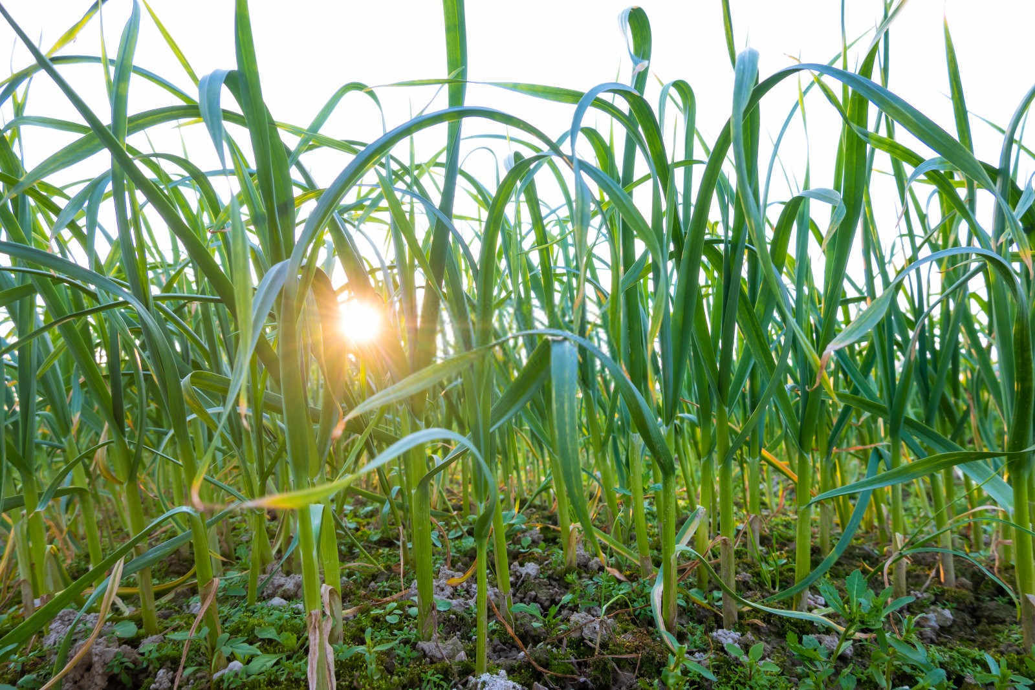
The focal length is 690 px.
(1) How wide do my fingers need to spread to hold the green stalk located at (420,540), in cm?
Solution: Best guess: 1.3 centimetres.
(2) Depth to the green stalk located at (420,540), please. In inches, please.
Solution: Roughly 21.0 inches.
